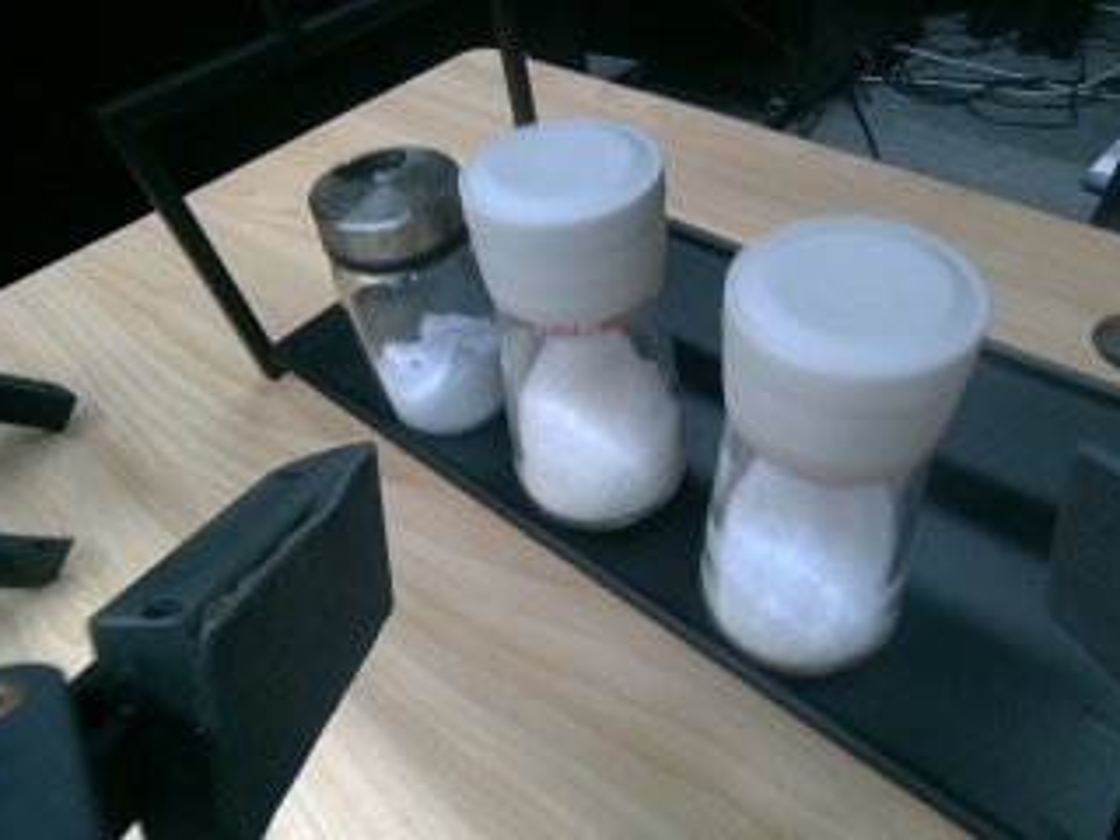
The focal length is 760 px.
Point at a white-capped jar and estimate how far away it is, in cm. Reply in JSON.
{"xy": [582, 323], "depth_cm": 20.7}
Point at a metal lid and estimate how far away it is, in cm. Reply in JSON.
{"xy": [386, 208], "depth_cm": 24.5}
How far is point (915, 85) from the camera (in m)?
2.00
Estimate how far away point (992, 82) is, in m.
2.00
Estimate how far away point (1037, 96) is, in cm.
195.1
